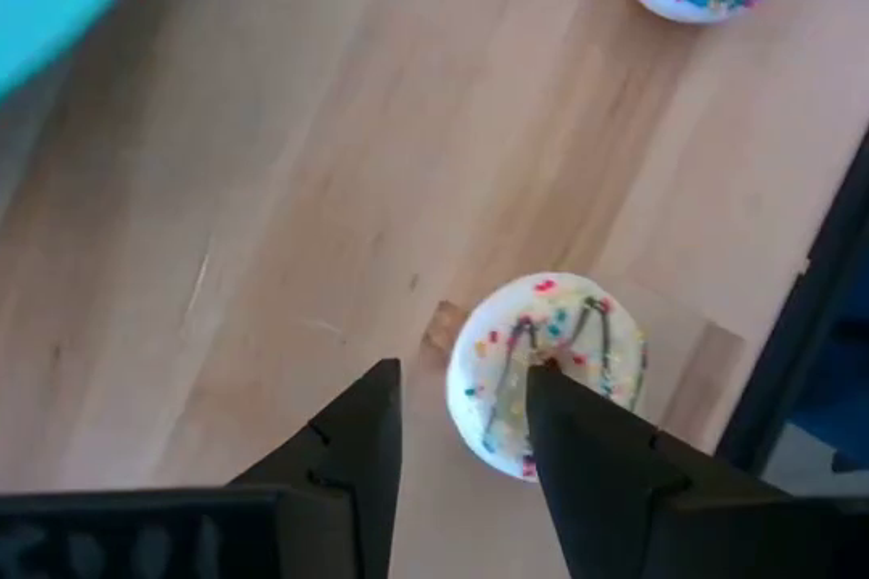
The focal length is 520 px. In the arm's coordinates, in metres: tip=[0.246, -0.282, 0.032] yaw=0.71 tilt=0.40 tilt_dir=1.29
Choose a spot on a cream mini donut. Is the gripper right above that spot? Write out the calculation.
Cream mini donut: pixel (549, 322)
Going straight down, the gripper lands at: (472, 384)
Gap right in the image ≈ 0.014 m
Gap up in the image ≈ 0.013 m
Image right, in the arm's axes = (cos(yaw), sin(yaw)) = (cos(0.71), sin(0.71)) = (0.758, 0.652)
Image up, in the arm's axes = (-sin(yaw), cos(yaw)) = (-0.652, 0.758)
Move = gap right * image right + gap up * image up = 0.014 * (0.758, 0.652) + 0.013 * (-0.652, 0.758) = (0.002, 0.019) m
New position = tip + move = (0.246, -0.282) + (0.002, 0.019) = (0.248, -0.263) m
Distance to move = sqrt(0.002^2 + 0.019^2) = 0.019 m
Lined up (within 0.02 m)? 0.019 < 0.02, so yes
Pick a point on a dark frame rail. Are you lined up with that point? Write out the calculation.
Dark frame rail: pixel (839, 274)
Going straight down, the gripper lands at: (472, 384)
Gap right in the image ≈ 0.115 m
Gap up in the image ≈ 0.019 m
Image right, in the arm's axes = (cos(yaw), sin(yaw)) = (cos(0.71), sin(0.71)) = (0.758, 0.652)
Image up, in the arm's axes = (-sin(yaw), cos(yaw)) = (-0.652, 0.758)
Move = gap right * image right + gap up * image up = 0.115 * (0.758, 0.652) + 0.019 * (-0.652, 0.758) = (0.075, 0.089) m
New position = tip + move = (0.246, -0.282) + (0.075, 0.089) = (0.321, -0.193) m
Distance to move = sqrt(0.075^2 + 0.089^2) = 0.116 m
Lined up (within 0.02 m)? 0.116 >= 0.02, so no
